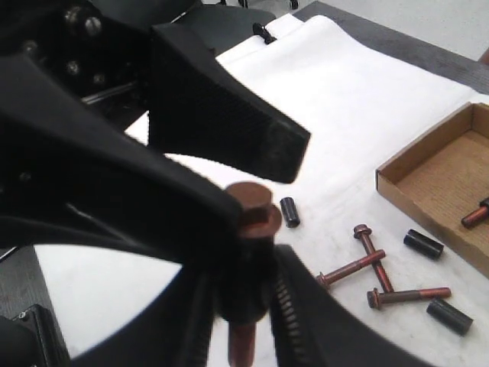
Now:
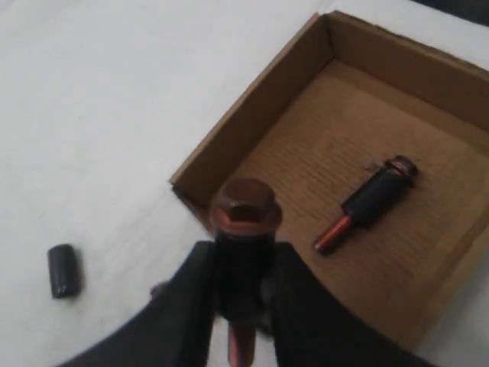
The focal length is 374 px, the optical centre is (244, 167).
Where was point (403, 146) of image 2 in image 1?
out of view
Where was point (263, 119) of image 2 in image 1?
[428, 152]
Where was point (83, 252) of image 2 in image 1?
[298, 206]
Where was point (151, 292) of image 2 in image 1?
[349, 232]
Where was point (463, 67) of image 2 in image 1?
out of view
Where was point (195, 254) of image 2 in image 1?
on the gripper
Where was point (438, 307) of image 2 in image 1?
out of view
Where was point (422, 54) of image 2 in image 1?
out of view
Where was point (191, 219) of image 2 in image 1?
[374, 199]
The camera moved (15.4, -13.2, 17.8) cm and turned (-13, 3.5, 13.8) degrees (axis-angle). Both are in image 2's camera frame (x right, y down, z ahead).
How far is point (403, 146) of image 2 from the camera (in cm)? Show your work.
Match in image 1: out of view, so can't triangulate
Depth by eye ≈ 23.2 cm
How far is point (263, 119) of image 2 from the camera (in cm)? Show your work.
Match in image 1: (428, 152)
Lens distortion: small
With the camera's turn undone = (428, 152) rotated by (13, -3.5, -13.8) degrees = (389, 25)
Parallax in x = 389 - 263 = 126 px
Pixels from centre = 389 - 244 = 145 px
Depth = (focal length * move right - pixels from centre * move ahead) / parallax = (374 * 15.4 - 145 * 17.8) / 126 = (5759.6 - 2581) / 126 = 3178.6 / 126 = 25.2 cm
